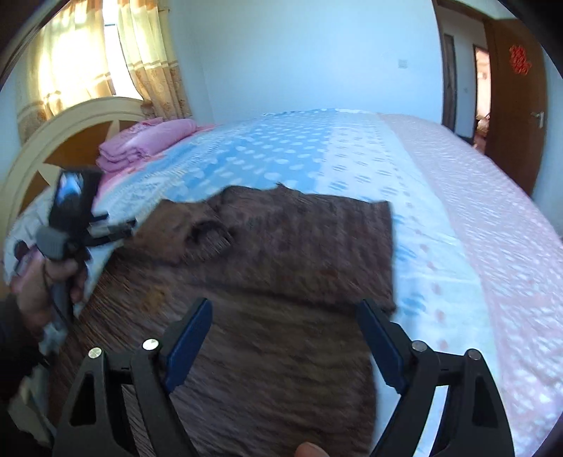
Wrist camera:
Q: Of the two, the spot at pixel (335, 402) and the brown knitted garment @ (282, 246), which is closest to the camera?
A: the spot at pixel (335, 402)
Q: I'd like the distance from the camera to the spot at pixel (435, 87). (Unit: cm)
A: about 125.7 cm
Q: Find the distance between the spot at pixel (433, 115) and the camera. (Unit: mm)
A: about 1458 mm
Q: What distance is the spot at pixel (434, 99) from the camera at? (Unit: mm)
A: about 1350 mm
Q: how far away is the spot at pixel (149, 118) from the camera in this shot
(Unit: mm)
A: about 1177 mm
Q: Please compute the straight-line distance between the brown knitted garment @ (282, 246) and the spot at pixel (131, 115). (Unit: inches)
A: about 62.3 in
